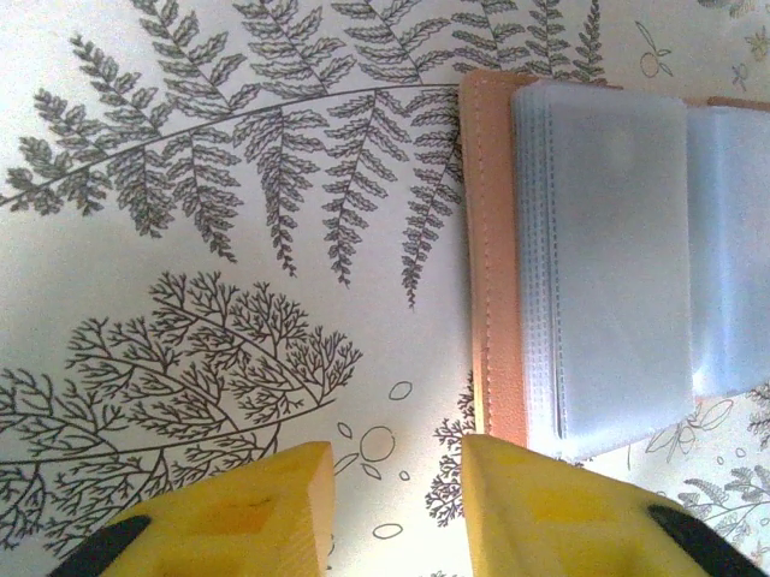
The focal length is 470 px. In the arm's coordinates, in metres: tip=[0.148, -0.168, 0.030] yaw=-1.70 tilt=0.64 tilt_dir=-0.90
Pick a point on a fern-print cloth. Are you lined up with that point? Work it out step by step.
Fern-print cloth: pixel (234, 279)
Where the gripper would land if lowered vertically: (360, 434)
Error right in the image ≈ -0.028 m
Error up in the image ≈ 0.037 m
Image right, in the arm's axes = (cos(yaw), sin(yaw)) = (cos(-1.70), sin(-1.70)) = (-0.129, -0.992)
Image up, in the arm's axes = (-sin(yaw), cos(yaw)) = (0.992, -0.129)
Move = error right × image right + error up × image up = -0.028 × (-0.129, -0.992) + 0.037 × (0.992, -0.129) = (0.040, 0.023) m
New position = tip + move = (0.148, -0.168) + (0.040, 0.023) = (0.188, -0.145) m
Length of the move = √(0.040² + 0.023²) = 0.046 m
Lined up (within 0.02 m)? 0.046 ≥ 0.02, so no
